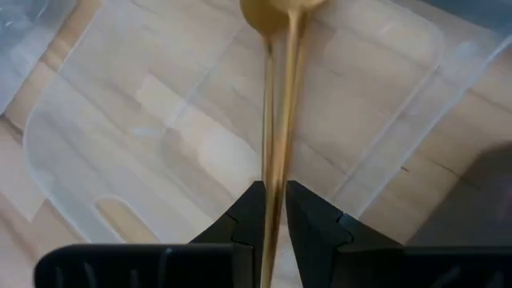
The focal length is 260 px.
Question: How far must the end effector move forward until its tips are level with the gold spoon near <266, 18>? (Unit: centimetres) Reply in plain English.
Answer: About 8.7 cm.

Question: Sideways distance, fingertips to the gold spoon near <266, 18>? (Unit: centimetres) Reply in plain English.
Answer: Best guess: 0.3 cm left.

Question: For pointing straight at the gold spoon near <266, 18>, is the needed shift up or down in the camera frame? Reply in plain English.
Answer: It has to go up to point at the gold spoon near <266, 18>.

